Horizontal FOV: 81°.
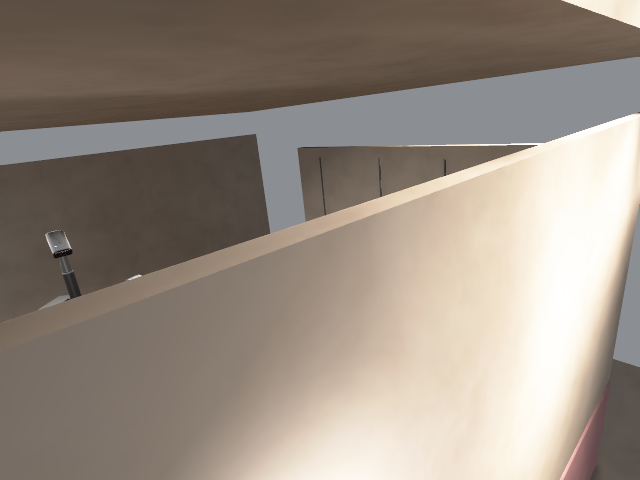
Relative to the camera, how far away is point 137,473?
0.967 feet

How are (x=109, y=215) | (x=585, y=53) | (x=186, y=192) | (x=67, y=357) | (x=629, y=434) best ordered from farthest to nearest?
(x=186, y=192) > (x=109, y=215) > (x=629, y=434) > (x=585, y=53) > (x=67, y=357)

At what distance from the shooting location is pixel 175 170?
3528mm

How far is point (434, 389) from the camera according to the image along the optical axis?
24.47 inches

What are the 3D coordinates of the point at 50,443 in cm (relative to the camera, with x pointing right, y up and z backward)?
(-17.9, -13.5, -25.0)

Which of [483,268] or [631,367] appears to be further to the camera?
[631,367]

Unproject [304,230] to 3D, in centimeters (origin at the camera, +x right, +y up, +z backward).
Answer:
(-1.7, 1.0, -40.3)

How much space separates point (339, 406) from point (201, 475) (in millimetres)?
176

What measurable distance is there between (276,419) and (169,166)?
11.441 ft

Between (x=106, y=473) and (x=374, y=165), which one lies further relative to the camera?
(x=374, y=165)

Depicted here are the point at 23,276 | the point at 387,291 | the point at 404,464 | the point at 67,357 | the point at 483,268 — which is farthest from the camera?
the point at 23,276

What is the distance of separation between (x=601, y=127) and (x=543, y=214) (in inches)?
21.32

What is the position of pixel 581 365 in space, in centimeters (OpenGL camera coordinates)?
(99.6, -47.8, -143.4)

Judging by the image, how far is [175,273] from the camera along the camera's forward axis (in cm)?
31.8

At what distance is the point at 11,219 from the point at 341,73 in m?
2.880

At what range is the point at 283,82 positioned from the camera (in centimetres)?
123.2

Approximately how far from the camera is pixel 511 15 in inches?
22.36

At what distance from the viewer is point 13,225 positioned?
2.792 metres

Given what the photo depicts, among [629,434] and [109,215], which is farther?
[109,215]

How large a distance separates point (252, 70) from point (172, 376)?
767 millimetres

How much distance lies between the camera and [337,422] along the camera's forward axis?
0.458 meters

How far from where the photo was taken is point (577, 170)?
966 millimetres

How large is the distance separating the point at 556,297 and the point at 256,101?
1802 mm
